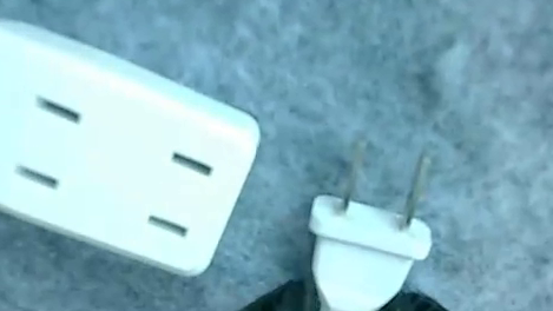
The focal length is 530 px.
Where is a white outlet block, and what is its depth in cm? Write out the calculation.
Location: (97, 146)
Opposite edges: (52, 229), (119, 58)
Apparent size = √((119 - 52)² + (229 - 58)²) = 184 px
Real size ≈ 3.2 cm
Distance from the camera = focal length × real size / apparent size = 530 × 3.2 / 184 = 9.2 cm
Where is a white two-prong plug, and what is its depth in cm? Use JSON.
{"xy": [361, 257], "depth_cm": 10.1}
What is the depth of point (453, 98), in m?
0.102
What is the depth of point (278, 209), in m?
0.110
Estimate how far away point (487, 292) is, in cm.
11.7
